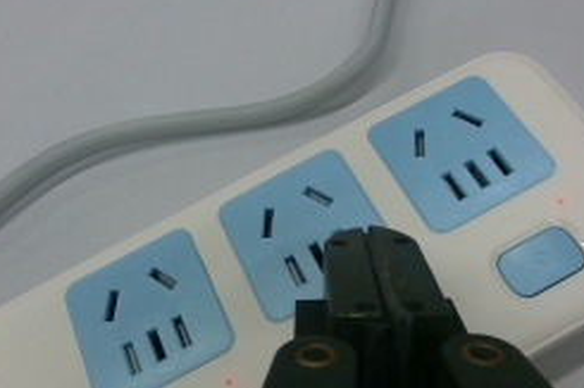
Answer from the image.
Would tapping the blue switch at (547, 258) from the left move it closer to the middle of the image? No.
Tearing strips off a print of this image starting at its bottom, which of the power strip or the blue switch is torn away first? The power strip.
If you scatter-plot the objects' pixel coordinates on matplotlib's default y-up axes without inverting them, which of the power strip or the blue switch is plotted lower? The blue switch.
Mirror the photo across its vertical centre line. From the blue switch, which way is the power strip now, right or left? Right.
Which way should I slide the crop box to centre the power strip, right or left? Left.
